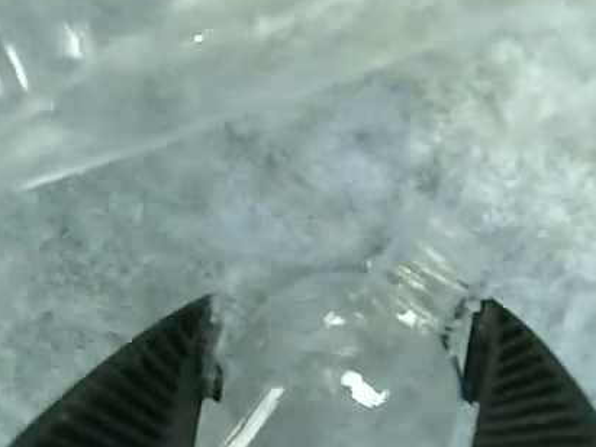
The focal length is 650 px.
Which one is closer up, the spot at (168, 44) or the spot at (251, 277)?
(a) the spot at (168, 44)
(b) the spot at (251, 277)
a
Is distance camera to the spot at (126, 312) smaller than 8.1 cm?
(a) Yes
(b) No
b
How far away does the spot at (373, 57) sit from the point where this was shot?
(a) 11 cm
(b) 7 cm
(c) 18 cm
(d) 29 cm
a
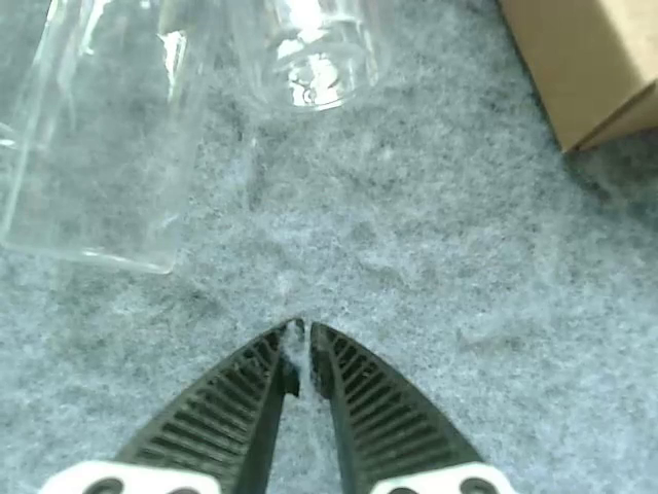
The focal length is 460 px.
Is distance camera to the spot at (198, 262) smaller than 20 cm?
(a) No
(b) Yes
b
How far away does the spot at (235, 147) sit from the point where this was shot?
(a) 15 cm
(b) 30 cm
a
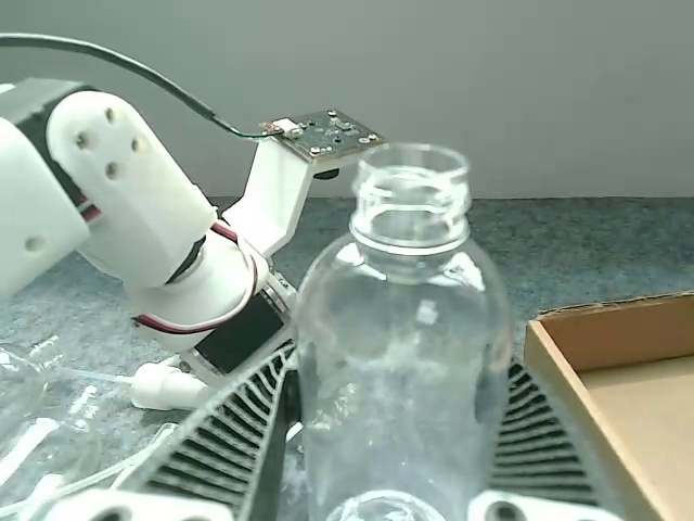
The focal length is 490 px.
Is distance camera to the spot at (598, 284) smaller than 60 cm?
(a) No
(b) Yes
b
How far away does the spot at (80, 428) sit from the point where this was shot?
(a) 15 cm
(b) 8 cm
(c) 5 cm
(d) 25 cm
d
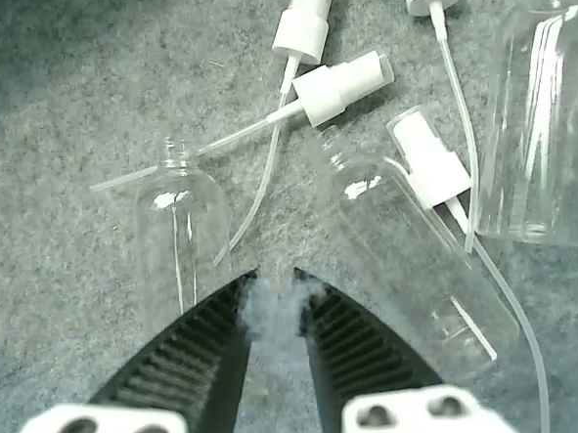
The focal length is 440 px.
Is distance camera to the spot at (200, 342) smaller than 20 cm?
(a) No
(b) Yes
b
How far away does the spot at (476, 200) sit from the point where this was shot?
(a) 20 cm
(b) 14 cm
a
